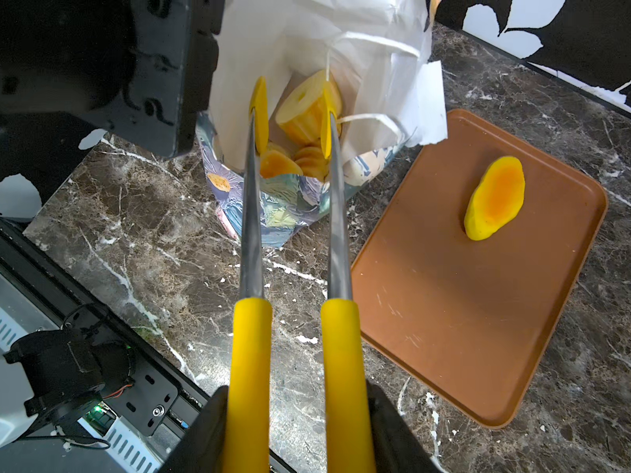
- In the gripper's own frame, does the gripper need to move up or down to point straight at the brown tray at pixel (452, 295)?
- down
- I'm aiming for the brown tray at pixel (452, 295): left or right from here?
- right
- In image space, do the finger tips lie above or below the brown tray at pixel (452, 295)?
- below
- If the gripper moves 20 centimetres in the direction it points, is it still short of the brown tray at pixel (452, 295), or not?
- yes
